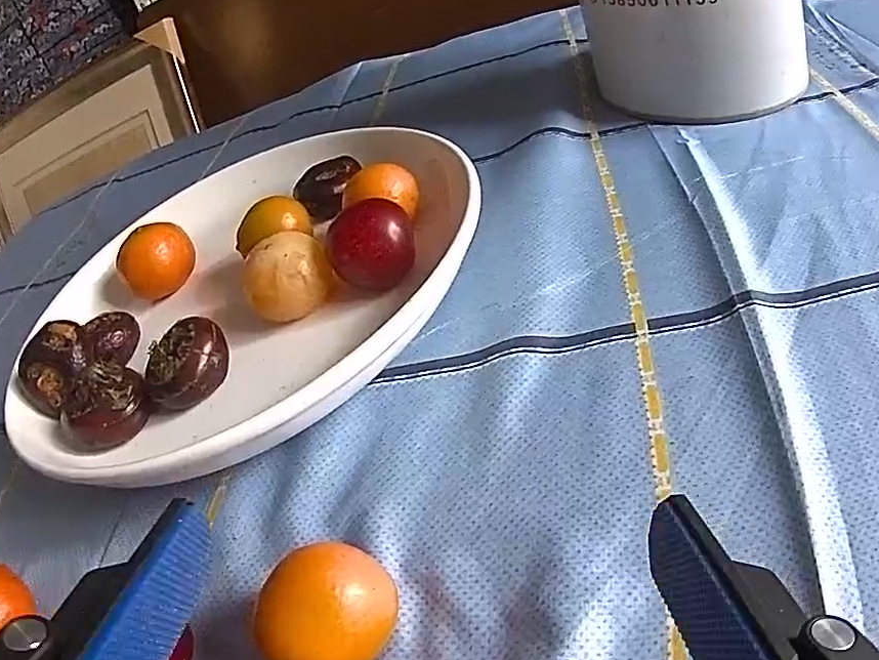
closer one? the red fruit located at [368, 241] / the plate
Format: JSON
=> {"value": "plate"}
Do you know how wide the red fruit located at [368, 241] is in m? Format: JSON
=> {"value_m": 0.037}
